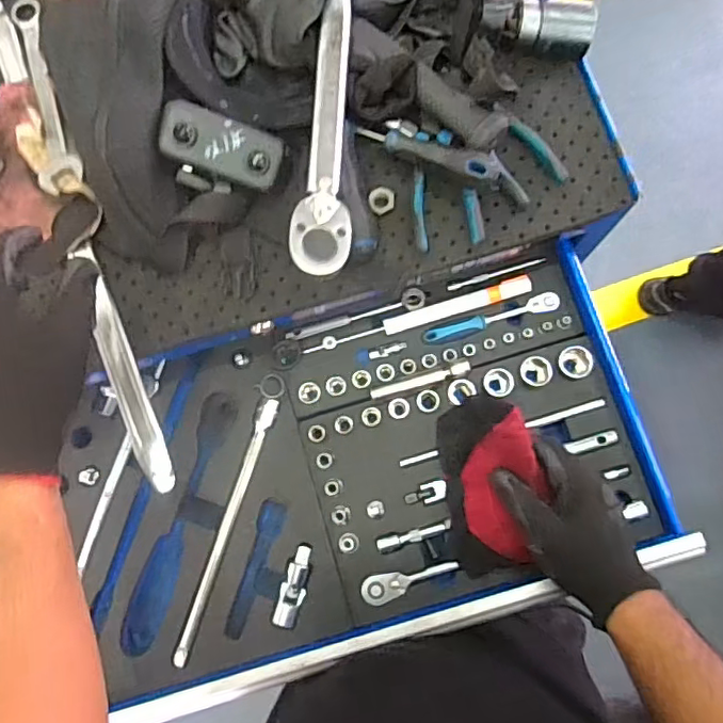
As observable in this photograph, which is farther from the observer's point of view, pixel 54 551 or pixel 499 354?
pixel 499 354

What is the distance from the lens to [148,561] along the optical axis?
0.558 meters

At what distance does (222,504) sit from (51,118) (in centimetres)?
37.0

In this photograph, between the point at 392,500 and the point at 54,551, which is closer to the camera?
the point at 54,551

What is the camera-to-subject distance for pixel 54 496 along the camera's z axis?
14.27 inches

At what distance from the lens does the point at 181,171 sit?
49.8 centimetres

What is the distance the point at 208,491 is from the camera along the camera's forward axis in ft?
1.847

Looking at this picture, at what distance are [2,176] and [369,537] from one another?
1.494ft

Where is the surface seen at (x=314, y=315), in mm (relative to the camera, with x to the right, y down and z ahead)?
(-46, -45, 580)

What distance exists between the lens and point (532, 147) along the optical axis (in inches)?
19.77

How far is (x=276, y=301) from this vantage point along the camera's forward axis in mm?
506

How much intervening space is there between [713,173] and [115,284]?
1.444 meters

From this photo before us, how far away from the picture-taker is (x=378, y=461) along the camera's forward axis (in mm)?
553

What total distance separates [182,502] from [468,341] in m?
0.307

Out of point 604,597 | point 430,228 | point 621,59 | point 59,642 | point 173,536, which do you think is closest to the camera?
point 59,642

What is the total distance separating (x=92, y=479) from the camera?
0.561 metres

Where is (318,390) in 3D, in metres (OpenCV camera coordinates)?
(-0.040, 0.027, 0.563)

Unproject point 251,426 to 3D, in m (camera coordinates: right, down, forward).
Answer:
(-0.104, 0.061, 0.570)

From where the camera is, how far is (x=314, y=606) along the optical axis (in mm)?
534

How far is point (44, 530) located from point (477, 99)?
0.429 metres

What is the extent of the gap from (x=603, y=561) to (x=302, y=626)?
260 millimetres

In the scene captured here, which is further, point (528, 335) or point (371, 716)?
point (528, 335)

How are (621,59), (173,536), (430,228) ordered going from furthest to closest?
1. (621,59)
2. (173,536)
3. (430,228)
